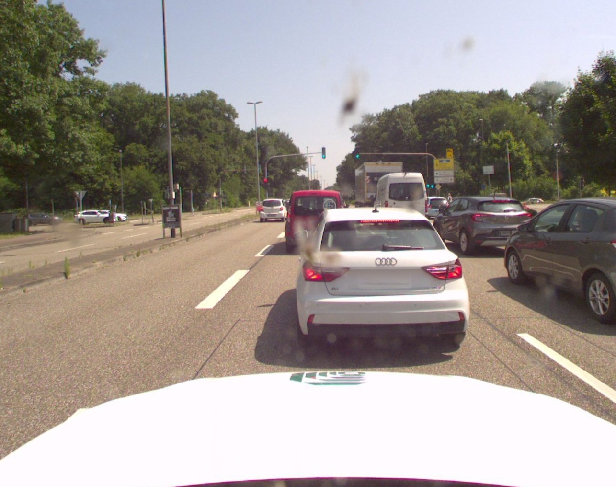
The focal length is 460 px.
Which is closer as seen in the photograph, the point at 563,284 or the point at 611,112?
the point at 563,284

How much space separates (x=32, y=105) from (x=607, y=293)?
21.8 meters

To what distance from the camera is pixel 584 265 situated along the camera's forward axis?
5.90m

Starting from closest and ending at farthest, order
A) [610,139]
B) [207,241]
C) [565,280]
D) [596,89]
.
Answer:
[565,280]
[207,241]
[610,139]
[596,89]

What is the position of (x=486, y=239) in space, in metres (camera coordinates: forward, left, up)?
(11.52, -4.48, 0.12)

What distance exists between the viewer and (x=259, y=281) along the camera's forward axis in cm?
882

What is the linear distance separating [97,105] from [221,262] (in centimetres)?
3174

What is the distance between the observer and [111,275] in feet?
31.8

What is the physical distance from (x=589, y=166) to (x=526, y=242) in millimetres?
20990

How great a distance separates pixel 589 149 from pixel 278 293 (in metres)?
22.0

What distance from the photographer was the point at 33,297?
777cm

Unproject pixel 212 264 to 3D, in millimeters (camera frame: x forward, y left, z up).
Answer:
(11155, 2242, -445)

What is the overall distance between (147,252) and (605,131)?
22.2 m

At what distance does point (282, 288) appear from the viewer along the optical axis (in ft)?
26.2

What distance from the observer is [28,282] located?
834 cm

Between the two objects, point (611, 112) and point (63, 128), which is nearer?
point (611, 112)

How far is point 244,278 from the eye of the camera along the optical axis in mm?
9048

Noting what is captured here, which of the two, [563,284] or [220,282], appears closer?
[563,284]

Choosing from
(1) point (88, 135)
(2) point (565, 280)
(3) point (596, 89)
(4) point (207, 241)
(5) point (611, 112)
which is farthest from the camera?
(1) point (88, 135)

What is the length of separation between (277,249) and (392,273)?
9.76 meters

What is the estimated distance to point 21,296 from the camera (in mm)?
7807

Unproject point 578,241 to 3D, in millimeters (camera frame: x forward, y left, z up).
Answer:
(6019, -3559, 36)

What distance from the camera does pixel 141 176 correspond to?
75.2 meters
